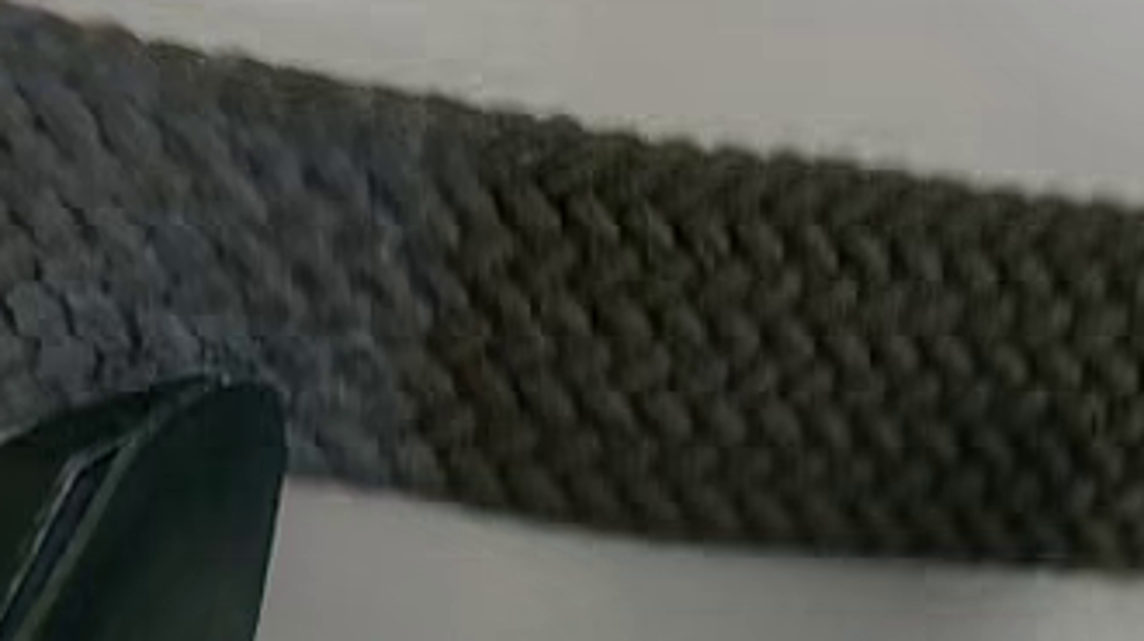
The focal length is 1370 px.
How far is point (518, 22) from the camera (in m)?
0.108
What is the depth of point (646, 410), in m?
0.109
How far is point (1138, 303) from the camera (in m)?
0.106
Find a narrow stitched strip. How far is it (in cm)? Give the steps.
Position in the image: (518, 313)
Opposite edges: (724, 540), (786, 157)
Size in the image = √((786 − 724)² + (540 − 157)²) = 388 px
Physical size ≈ 3.2 cm
Depth = focal length × physical size ÷ size in the image = 1370 × 3.2 ÷ 388 = 11.3 cm
